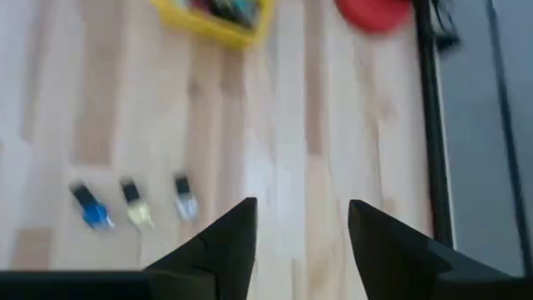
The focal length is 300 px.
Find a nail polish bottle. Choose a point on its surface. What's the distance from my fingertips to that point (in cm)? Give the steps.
Where the fingertips would meet: pixel (304, 211), depth ≈ 10.9 cm
Nail polish bottle: pixel (95, 215), depth ≈ 35.2 cm
Forward = object depth − fingertip depth = 35.2 − 10.9 = 24.3 cm
Right of the fingertips ≈ -22.5 cm
Down from the fingertips ≈ 4.7 cm
Total distance = √(forward² + right² + down²) = √(24.3² + (-22.5)² + 4.7²) = 33.4 cm
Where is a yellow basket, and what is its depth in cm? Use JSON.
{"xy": [181, 17], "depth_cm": 39.3}
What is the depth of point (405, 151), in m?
0.513
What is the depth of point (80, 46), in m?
0.398
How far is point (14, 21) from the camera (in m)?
0.380
